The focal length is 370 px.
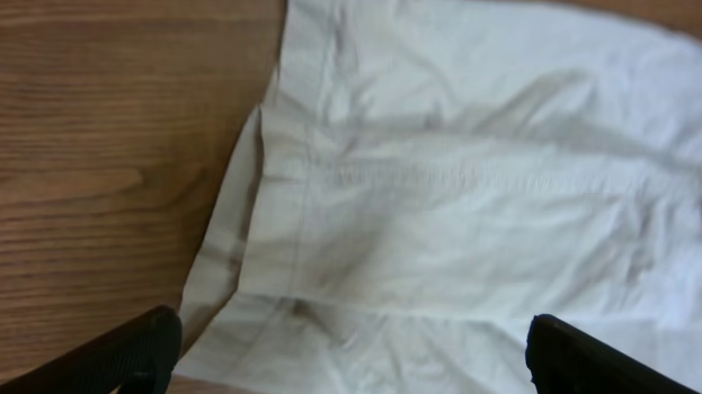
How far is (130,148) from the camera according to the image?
0.740 feet

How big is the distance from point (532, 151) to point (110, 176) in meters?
0.282

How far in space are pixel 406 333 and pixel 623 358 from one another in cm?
20.9

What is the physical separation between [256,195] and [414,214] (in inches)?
4.22

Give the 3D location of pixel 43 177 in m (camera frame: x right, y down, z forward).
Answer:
(-0.185, -0.012, 0.221)

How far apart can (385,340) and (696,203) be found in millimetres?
271

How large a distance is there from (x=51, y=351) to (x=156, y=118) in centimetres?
16.3

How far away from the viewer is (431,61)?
244 millimetres

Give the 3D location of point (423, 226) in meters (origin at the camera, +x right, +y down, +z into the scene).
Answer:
(0.051, 0.021, 0.256)

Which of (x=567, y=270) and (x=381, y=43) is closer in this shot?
(x=381, y=43)

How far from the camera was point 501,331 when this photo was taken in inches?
10.80

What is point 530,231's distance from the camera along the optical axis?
0.879ft

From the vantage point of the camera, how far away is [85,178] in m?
0.224

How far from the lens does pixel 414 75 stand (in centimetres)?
24.4

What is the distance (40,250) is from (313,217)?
169 mm

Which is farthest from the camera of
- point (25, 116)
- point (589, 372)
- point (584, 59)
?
point (584, 59)

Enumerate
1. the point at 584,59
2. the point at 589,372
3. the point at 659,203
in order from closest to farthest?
the point at 589,372 < the point at 584,59 < the point at 659,203

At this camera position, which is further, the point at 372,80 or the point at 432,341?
the point at 432,341

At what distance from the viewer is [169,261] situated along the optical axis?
0.776ft

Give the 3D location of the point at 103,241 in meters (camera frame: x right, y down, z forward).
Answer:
(-0.155, 0.028, 0.230)

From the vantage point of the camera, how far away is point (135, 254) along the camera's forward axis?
233 millimetres

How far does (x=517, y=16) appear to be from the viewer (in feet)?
0.814
